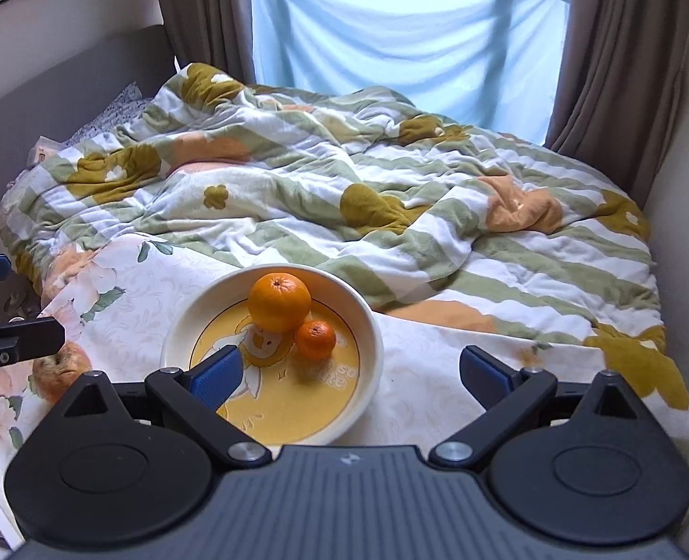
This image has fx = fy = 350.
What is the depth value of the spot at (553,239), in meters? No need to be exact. around 0.68 meters
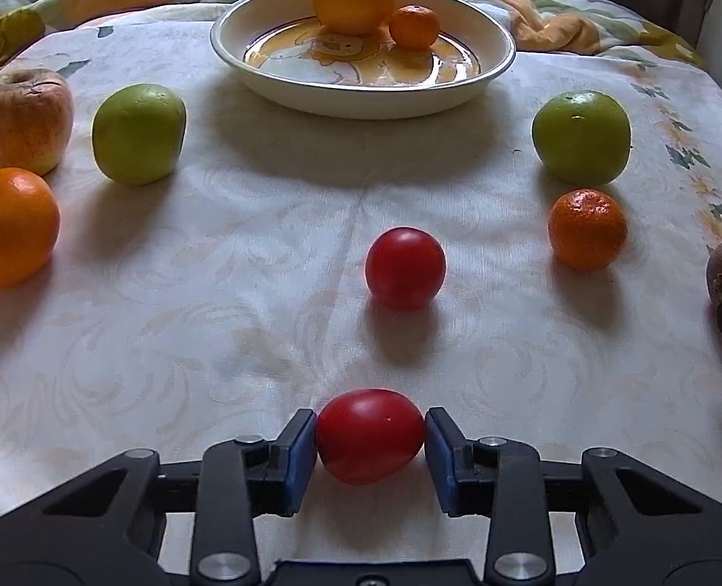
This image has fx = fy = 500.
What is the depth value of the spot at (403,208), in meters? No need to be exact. around 0.23 meters
